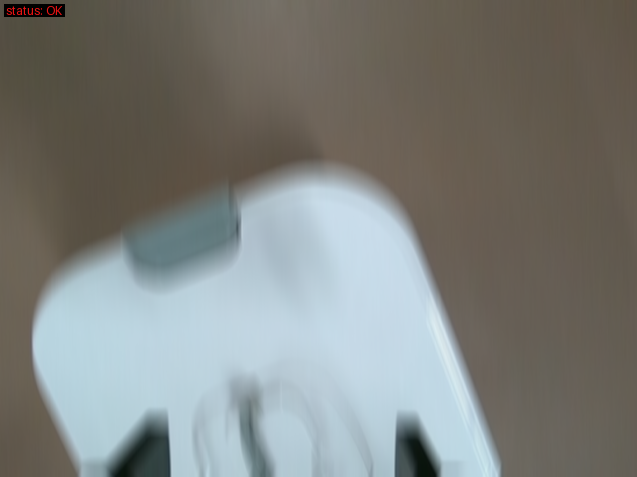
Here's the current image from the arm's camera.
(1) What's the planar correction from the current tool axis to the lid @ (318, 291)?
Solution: Right: 0.6 inches, up: 2.0 inches
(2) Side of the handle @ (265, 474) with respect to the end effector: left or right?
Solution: Left
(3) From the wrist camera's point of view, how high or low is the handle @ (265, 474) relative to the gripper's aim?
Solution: Down: 2.4 inches
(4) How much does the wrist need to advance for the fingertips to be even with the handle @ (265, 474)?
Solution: 3.9 inches
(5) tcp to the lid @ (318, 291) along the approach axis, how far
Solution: 3.7 inches
